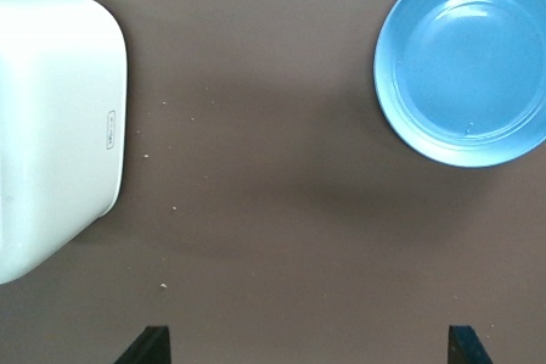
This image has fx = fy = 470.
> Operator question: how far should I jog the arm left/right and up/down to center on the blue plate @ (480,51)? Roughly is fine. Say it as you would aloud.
one hundred forty-five millimetres to the right; one hundred thirty-eight millimetres up
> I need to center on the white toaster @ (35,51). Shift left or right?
left
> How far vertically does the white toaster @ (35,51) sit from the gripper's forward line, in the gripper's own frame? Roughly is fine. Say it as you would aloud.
one hundred twenty-one millimetres up
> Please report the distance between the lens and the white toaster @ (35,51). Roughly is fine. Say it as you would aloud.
three hundred twenty-seven millimetres
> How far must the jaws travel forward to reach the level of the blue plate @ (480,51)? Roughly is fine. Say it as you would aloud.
three hundred five millimetres
